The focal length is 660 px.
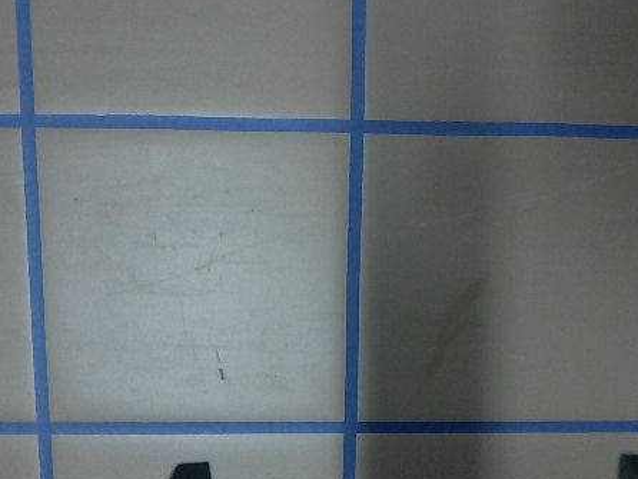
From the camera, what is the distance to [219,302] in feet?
1.693

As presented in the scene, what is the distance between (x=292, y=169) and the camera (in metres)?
0.498

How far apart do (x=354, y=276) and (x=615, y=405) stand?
240 mm

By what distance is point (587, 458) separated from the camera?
536 millimetres

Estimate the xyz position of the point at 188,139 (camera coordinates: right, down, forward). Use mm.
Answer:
(-96, -74, 495)

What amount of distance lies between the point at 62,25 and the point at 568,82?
37.0 cm

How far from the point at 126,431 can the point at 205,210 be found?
0.188m

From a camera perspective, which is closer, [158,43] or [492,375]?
[158,43]

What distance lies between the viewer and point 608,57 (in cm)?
48.2

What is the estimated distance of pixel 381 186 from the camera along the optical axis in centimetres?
50.0

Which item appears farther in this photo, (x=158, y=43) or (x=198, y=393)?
(x=198, y=393)

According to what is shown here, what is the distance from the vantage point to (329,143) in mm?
495

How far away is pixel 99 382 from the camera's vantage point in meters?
0.528

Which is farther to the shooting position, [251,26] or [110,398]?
[110,398]

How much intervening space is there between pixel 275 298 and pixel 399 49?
20.9 centimetres

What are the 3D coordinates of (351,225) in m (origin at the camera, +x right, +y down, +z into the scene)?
(0.025, -0.011, 0.505)

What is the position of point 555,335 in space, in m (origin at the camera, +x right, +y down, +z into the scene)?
(0.188, 0.076, 0.519)

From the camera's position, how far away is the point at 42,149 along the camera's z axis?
19.58 inches

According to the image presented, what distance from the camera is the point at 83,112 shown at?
0.493 meters

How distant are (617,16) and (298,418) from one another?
0.392 meters

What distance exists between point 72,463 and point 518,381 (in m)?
0.361
